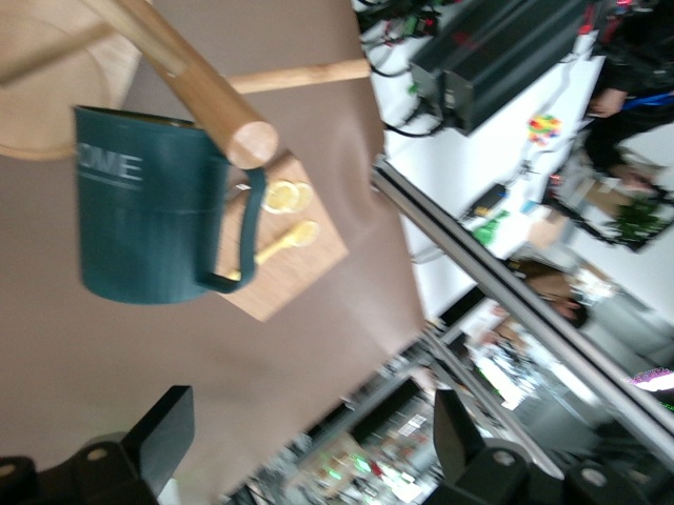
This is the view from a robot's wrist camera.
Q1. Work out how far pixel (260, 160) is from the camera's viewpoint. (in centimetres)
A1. 18.8

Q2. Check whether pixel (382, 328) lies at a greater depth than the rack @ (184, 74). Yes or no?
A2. Yes.

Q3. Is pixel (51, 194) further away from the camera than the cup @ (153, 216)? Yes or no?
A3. Yes.

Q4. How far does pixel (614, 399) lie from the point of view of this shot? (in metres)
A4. 0.516

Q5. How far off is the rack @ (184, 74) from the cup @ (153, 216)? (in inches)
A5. 2.7

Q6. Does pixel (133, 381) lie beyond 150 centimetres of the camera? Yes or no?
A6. No.

